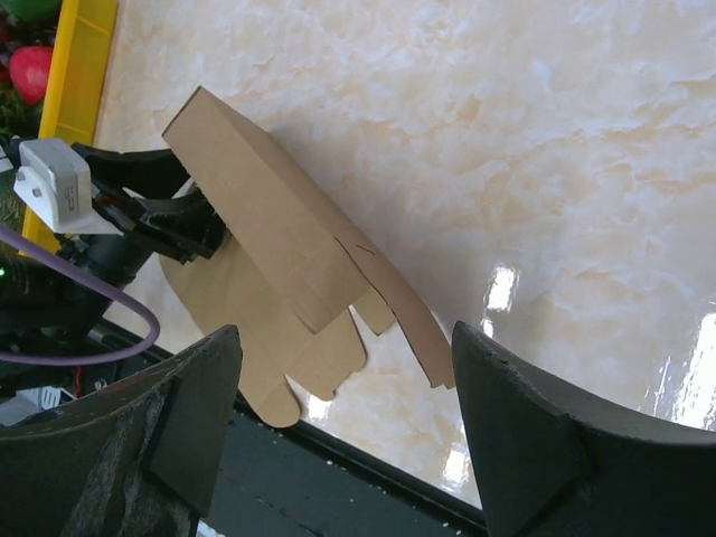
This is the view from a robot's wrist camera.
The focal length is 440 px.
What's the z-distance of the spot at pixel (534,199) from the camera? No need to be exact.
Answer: 30 cm.
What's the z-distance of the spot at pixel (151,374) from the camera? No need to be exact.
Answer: 10 cm.
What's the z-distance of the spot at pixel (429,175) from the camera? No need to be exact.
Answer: 34 cm.
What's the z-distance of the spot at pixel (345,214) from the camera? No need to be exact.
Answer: 37 cm.
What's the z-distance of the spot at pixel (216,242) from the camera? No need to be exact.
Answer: 41 cm.
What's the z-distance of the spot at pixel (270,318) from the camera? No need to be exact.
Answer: 40 cm.
